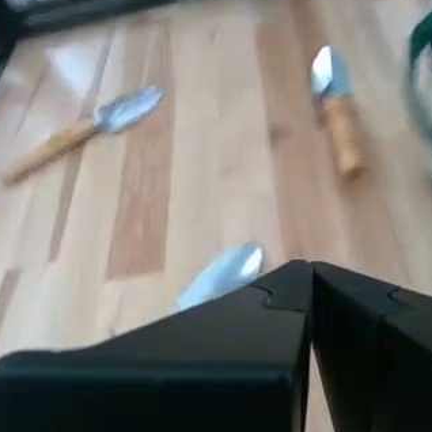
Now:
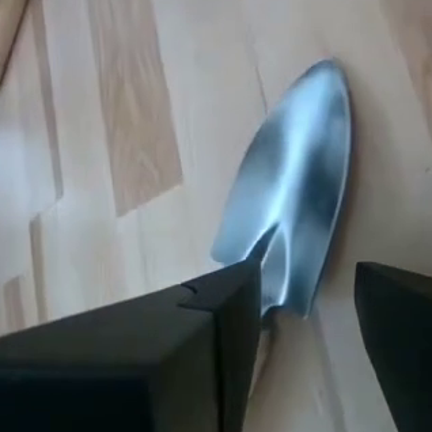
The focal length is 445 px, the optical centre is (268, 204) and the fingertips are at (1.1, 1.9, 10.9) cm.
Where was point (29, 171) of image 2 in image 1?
[21, 240]
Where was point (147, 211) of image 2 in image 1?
[131, 284]
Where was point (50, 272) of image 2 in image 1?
[16, 315]
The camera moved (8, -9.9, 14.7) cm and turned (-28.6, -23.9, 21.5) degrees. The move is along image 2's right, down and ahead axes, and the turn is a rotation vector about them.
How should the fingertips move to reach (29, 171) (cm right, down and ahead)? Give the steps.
Match in image 1: (21, 240)
Lens distortion: small
Without the rotation = (21, 240) rotated by (28.6, 23.9, -21.5) degrees = (208, 70)
Shift in x = 208 - 29 = 179 px
Pixels from centre = 208 - 268 = -60 px
Depth = (focal length · move right - pixels from centre · move ahead) / shift = (445 · 8 - (-60) · 14.7) / 179 = (3560 - (-882)) / 179 = 4442 / 179 = 24.8 cm
Right of the camera = (x - centre x) · depth / focal length = (29 - 268) · 24.8 / 445 = -13.3 cm
Down from the camera = (y - centre y) · depth / focal length = (171 - 204) · 24.8 / 445 = -1.8 cm
From the fingertips = (right, down, depth) - fingertips = (-13.3, -1.8, 24.8) - (1.1, 1.9, 10.9) = (-14.4, -3.7, 13.9) cm
Between the fingers? no
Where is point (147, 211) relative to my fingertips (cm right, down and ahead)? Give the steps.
Match in image 1: (131, 284)
Lens distortion: small
Without the rotation = (131, 284) rotated by (28.6, 23.9, -21.5) degrees = (315, 69)
Shift in x = 315 - 147 = 168 px
Pixels from centre = 315 - 268 = 47 px
Depth = (focal length · move right - pixels from centre · move ahead) / shift = (445 · 8 - 47 · 14.7) / 168 = (3560 - 690.9) / 168 = 2869.1 / 168 = 17.1 cm
Right of the camera = (x - centre x) · depth / focal length = (147 - 268) · 17.1 / 445 = -4.6 cm
Down from the camera = (y - centre y) · depth / focal length = (211 - 204) · 17.1 / 445 = 0.3 cm
From the fingertips = (right, down, depth) - fingertips = (-4.6, 0.3, 17.1) - (1.1, 1.9, 10.9) = (-5.7, -1.6, 6.2) cm
Between the fingers? no
